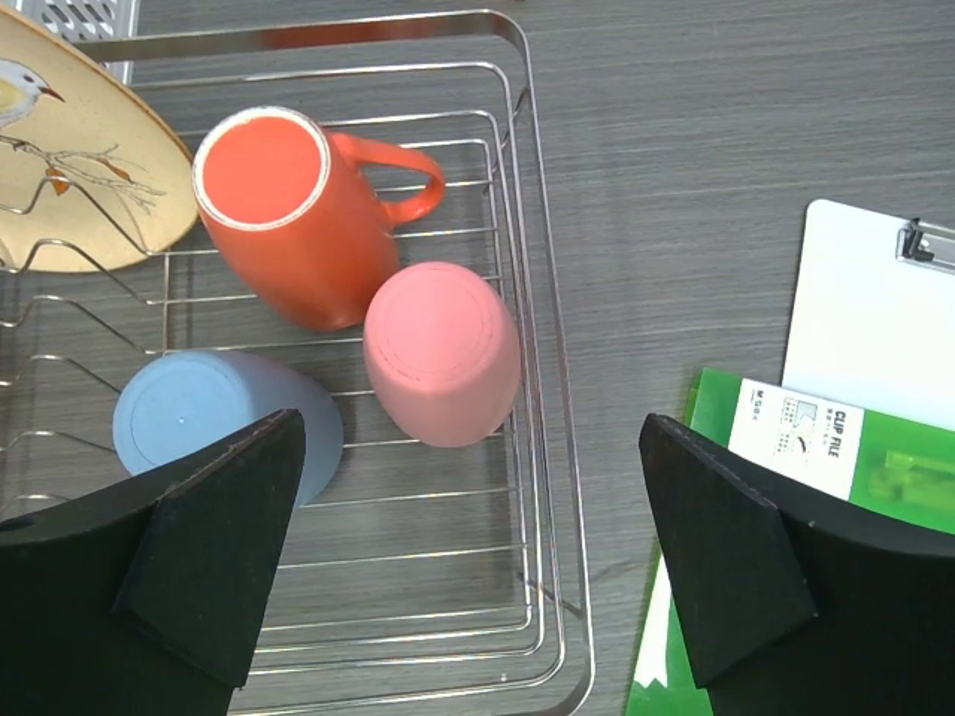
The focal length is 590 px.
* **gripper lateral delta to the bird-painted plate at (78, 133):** Left: 18.2 centimetres.
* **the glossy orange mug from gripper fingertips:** 13.0 centimetres.
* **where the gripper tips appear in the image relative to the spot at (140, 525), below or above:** Above.
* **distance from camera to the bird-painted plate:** 26.5 centimetres.
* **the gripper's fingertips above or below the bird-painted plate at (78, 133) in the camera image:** Below.
